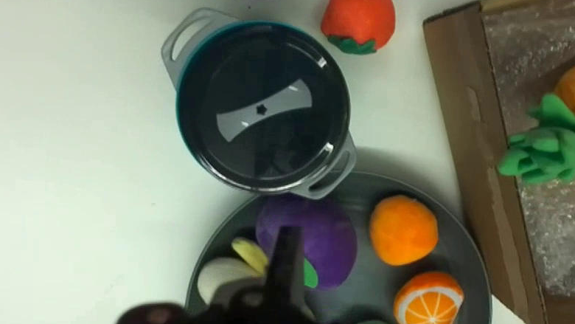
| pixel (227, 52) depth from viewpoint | 35.7 cm |
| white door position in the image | White door not found |
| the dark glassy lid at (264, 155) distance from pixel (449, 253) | 19.1 cm |
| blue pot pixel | (192, 38) |
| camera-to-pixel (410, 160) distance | 45.2 cm |
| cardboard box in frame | True |
